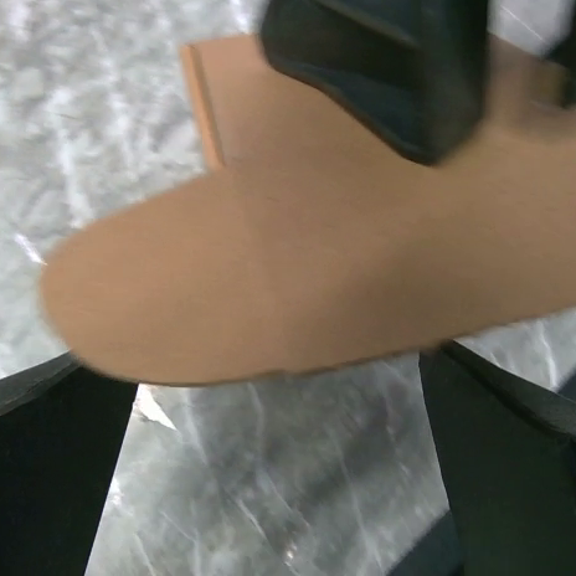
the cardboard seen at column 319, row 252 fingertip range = 0.066m
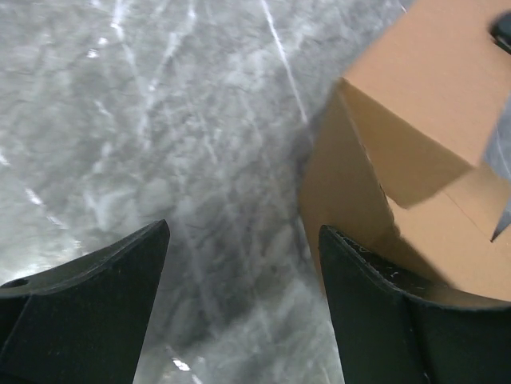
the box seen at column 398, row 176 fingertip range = 0.074m
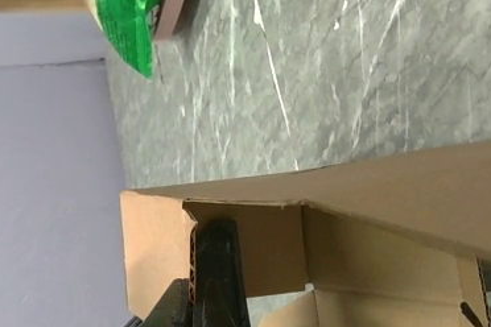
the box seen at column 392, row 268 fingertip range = 0.107m
